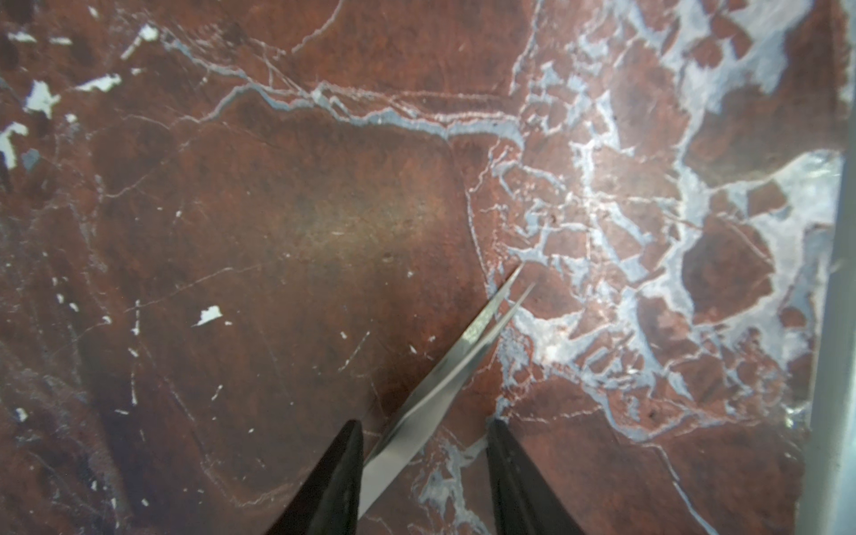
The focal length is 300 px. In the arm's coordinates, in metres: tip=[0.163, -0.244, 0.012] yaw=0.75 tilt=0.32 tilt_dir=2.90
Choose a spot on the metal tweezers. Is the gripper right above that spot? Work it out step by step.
Metal tweezers: at (445, 380)
Going straight down, the gripper lands at: (427, 424)
Gap right in the picture ~ 0.006 m
Gap up in the picture ~ 0.016 m
Picture right, in the arm's axes = (cos(yaw), sin(yaw)) = (cos(0.75), sin(0.75)) = (0.732, 0.682)
Picture up, in the arm's axes = (-sin(yaw), cos(yaw)) = (-0.682, 0.732)
Move = gap right * picture right + gap up * picture up = 0.006 * (0.732, 0.682) + 0.016 * (-0.682, 0.732) = (-0.007, 0.016) m
Target = tip + move = (0.163, -0.244) + (-0.007, 0.016) = (0.156, -0.228) m
Length of the move = sqrt((-0.007)**2 + 0.016**2) = 0.017 m
Lined up (within 0.02 m)? 0.017 < 0.02, so yes
